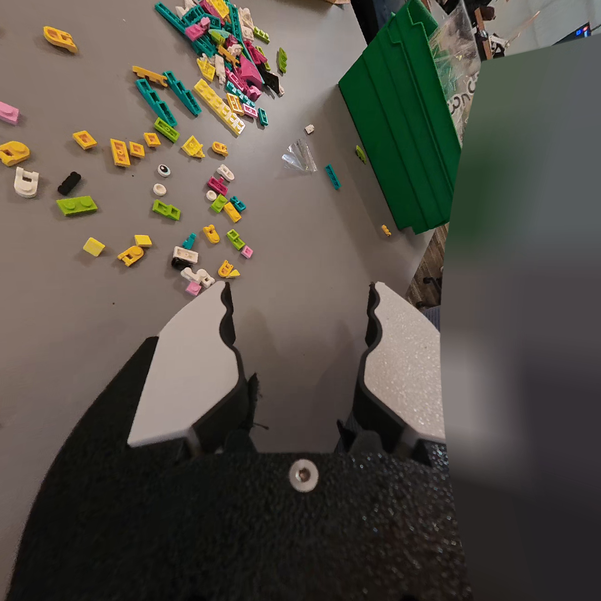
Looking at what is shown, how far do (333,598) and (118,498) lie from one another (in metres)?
0.043

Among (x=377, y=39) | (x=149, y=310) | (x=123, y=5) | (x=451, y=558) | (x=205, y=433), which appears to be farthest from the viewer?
(x=377, y=39)

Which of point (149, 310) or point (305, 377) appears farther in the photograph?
point (305, 377)

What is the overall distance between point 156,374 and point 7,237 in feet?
0.416

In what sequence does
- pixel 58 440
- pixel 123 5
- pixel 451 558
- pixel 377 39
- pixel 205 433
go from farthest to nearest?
pixel 377 39 > pixel 123 5 > pixel 58 440 > pixel 205 433 > pixel 451 558

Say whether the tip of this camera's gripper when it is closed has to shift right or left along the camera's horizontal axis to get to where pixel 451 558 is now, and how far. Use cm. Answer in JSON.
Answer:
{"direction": "right", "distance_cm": 2.4}

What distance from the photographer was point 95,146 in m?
0.159

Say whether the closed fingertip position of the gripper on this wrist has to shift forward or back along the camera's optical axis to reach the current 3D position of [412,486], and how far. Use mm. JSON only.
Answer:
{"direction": "back", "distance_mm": 96}

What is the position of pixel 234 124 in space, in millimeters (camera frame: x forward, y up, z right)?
(239, 167, -63)

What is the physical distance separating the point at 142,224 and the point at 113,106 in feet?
0.271

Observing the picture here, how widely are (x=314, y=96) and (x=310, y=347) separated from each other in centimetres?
35.0

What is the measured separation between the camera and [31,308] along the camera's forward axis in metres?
0.127

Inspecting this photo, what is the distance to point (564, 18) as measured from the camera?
4.255 metres

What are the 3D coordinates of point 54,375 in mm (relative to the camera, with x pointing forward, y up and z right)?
(128, -38, -125)

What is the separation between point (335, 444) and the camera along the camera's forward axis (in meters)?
0.258

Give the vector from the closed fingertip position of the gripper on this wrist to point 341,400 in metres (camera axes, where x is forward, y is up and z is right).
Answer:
(0.133, -0.119, 0.045)

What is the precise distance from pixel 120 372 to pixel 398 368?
0.084m

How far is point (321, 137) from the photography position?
0.349m

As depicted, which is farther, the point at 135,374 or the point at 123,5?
the point at 123,5

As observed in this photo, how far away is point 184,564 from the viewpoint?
1.54 inches

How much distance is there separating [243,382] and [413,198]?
45.9cm

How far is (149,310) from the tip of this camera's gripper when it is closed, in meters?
0.101

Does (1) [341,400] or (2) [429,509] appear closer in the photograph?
(2) [429,509]

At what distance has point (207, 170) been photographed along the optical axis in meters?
0.213

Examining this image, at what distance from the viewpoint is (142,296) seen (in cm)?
16.2

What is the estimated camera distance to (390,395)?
69 millimetres

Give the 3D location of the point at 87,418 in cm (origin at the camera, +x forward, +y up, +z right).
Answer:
(6.3, -3.0, -5.4)
